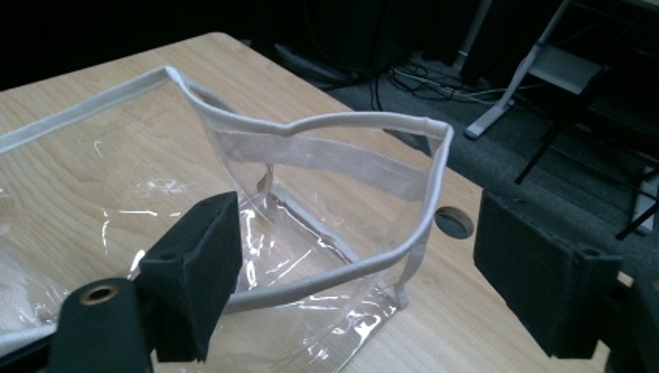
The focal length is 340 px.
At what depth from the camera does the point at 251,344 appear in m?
0.282

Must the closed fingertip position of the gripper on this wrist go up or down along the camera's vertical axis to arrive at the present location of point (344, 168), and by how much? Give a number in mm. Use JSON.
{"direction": "up", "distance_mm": 22}

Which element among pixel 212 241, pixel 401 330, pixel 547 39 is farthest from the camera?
pixel 547 39

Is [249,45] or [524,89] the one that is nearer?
[249,45]

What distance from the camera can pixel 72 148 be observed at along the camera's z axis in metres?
0.392

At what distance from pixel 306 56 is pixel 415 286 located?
159.3 centimetres

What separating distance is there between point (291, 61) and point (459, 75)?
101.3 centimetres

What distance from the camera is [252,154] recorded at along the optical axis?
243 millimetres

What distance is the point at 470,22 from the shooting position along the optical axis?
189.9 cm

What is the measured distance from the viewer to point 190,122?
453mm

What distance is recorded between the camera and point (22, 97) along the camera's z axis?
1.423 feet

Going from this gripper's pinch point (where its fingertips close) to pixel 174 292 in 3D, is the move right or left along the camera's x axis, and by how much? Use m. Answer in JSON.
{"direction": "left", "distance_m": 0.038}

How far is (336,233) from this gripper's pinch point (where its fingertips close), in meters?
0.257

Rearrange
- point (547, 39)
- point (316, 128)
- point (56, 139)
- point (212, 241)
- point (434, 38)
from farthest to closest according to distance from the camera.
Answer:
1. point (434, 38)
2. point (547, 39)
3. point (56, 139)
4. point (316, 128)
5. point (212, 241)

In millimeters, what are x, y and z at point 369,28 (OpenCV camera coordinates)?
(184, -715, 1512)

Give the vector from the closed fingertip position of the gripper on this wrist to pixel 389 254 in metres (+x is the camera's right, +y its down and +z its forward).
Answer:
(0.014, 0.016, 0.013)

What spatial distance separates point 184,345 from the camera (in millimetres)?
68

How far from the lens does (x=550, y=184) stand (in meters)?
1.467

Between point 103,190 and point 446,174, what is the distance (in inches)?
16.37

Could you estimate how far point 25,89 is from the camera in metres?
0.445

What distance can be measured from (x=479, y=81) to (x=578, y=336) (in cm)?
217.1

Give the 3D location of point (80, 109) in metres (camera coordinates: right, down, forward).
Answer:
(-0.173, -0.055, 0.234)

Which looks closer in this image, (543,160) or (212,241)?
(212,241)

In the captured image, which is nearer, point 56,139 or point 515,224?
point 515,224

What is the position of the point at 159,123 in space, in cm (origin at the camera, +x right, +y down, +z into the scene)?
(-22.2, -8.4, 44.2)

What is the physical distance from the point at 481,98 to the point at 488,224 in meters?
2.013
